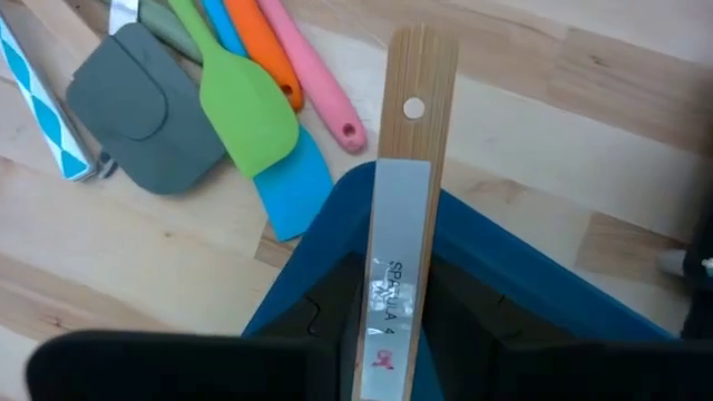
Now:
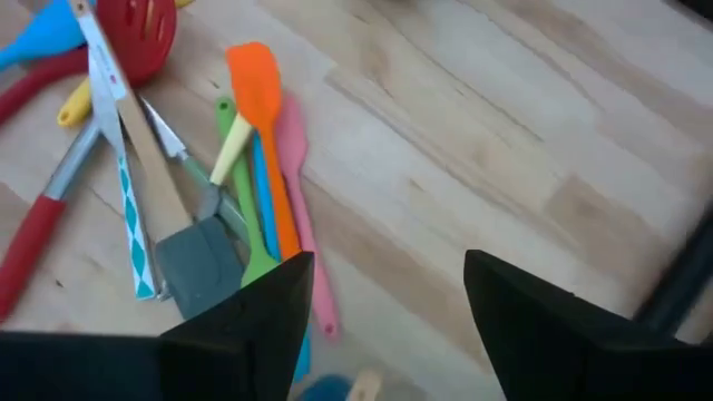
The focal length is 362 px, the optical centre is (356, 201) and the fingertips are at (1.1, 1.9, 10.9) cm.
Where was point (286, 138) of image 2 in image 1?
out of view
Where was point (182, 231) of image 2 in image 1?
[93, 53]
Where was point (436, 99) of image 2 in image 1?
out of view
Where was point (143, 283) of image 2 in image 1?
[66, 154]
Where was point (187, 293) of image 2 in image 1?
[121, 136]
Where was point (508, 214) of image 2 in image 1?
out of view
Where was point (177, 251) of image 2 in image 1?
[92, 81]
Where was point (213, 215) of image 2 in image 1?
[133, 26]
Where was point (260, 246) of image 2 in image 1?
[210, 42]
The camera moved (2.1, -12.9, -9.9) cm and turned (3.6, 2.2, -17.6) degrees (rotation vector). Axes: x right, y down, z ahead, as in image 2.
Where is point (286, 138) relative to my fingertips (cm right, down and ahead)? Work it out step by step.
Match in image 1: out of view, so can't triangulate
Depth by eye ~ 31.5 cm
Right of the camera = (x - centre x) * depth / focal length = (286 - 356) * 31.5 / 362 = -6.1 cm
Down from the camera = (y - centre y) * depth / focal length = (138 - 201) * 31.5 / 362 = -5.5 cm
Offset = (right, down, depth) - fingertips = (-6.1, -5.5, 31.5) - (1.1, 1.9, 10.9) = (-7.2, -7.4, 20.6) cm
Between the fingers? no
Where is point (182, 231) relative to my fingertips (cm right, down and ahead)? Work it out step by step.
Match in image 1: (93, 53)
Lens distortion: small
With the camera's turn undone = (93, 53) rotated by (-3.6, -2.2, 17.6) degrees = (134, 2)
Disparity in y = 2 - 231 = -229 px
Pixels from centre = 2 - 201 = -199 px
Depth = (focal length * move down - pixels from centre * move ahead) / disparity = (362 * (-12.9) - (-199) * (-9.9)) / (-229) = (-4669.8 - 1970.1) / (-229) = -6639.9 / (-229) = 29.0 cm
Right of the camera ~ -14.1 cm
Down from the camera ~ 2.4 cm
Offset = (right, down, depth) - fingertips = (-14.1, 2.4, 29.0) - (1.1, 1.9, 10.9) = (-15.2, 0.5, 18.1) cm
Between the fingers? no
